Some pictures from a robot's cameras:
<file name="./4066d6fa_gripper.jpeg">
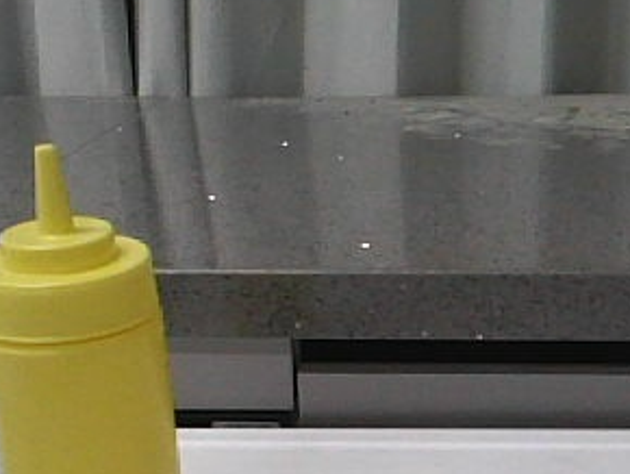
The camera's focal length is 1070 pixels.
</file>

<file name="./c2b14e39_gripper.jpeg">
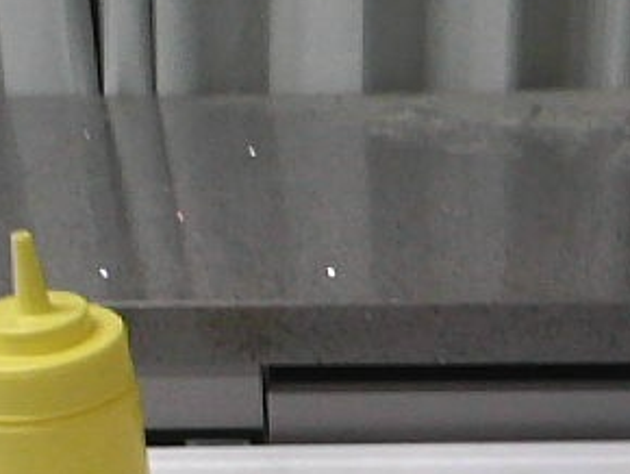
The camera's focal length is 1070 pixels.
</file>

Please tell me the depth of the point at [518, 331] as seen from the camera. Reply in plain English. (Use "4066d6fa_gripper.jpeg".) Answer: It's about 22.4 inches away.
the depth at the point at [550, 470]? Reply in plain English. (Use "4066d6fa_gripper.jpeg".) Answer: Approximately 21.5 inches.
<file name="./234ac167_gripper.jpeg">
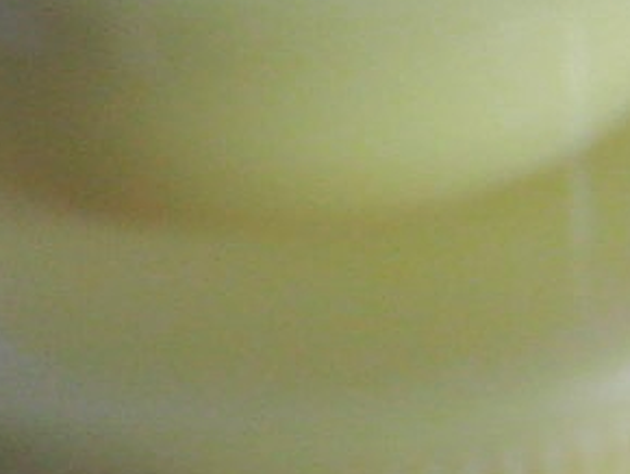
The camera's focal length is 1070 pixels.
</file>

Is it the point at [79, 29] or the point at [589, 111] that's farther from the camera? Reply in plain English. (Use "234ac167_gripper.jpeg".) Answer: It's the point at [589, 111].
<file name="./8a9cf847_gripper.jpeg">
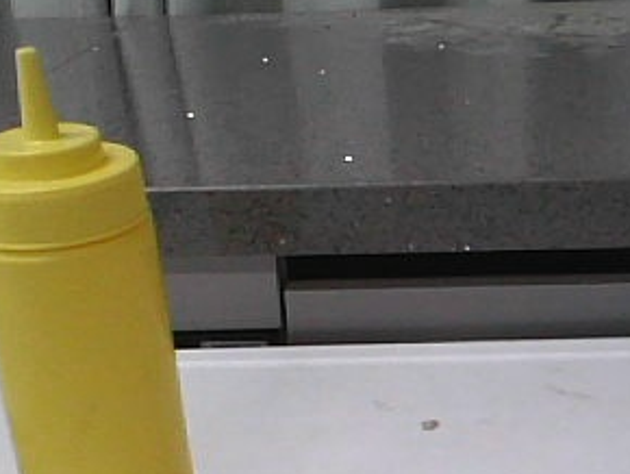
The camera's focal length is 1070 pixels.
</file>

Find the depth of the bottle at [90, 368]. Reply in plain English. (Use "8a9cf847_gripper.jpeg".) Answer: 14.3 inches from the camera.
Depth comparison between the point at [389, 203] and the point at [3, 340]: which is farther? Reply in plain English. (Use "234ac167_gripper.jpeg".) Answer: the point at [389, 203]
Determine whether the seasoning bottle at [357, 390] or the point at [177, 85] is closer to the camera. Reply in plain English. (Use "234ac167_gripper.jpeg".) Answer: The seasoning bottle at [357, 390] is the nearer one.
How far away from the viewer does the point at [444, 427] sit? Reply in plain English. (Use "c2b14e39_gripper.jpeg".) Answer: Its depth is about 25.0 inches.
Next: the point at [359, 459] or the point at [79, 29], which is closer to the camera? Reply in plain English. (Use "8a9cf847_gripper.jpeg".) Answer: The point at [359, 459].
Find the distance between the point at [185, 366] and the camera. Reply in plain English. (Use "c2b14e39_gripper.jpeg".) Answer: Approximately 25.0 inches.
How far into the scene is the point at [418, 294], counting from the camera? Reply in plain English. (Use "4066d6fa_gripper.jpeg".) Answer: The depth is 22.5 inches.
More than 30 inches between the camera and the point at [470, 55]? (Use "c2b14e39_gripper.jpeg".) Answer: yep
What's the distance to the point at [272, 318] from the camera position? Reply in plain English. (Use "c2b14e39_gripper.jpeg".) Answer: It's 23.6 inches away.
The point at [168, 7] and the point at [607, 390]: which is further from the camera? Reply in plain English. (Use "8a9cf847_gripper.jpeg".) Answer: The point at [168, 7] is further.
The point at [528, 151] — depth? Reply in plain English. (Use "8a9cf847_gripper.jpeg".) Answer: I'd estimate 24.0 inches.
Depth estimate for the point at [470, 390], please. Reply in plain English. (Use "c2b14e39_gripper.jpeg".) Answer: That's 24.7 inches.
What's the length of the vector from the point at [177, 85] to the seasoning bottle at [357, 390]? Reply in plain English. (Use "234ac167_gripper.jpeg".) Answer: They're about 2.1 inches apart.
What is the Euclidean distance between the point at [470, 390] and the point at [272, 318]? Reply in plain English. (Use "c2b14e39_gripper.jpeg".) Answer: About 5.0 inches, straight-line.
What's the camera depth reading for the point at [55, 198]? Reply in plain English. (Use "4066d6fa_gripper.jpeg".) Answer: Depth: 14.5 inches.
